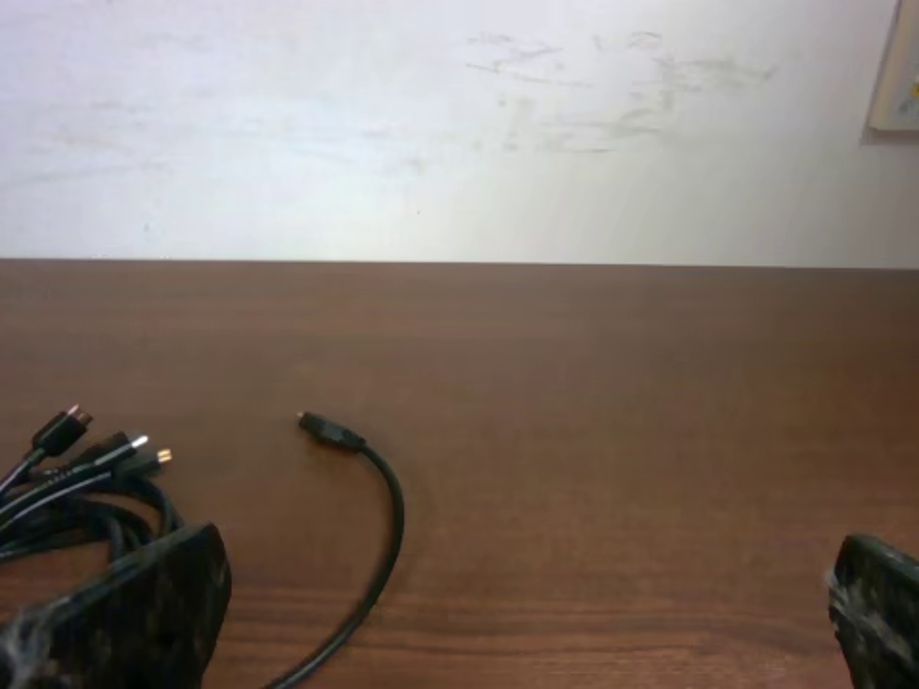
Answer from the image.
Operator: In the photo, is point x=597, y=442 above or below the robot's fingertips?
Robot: above
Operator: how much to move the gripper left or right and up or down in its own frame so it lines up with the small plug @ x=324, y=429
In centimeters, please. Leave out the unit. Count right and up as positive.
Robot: (-12.6, -12.8)
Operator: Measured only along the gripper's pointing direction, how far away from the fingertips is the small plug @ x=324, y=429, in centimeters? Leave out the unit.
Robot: 24.0
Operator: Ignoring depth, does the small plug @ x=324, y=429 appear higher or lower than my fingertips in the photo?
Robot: higher
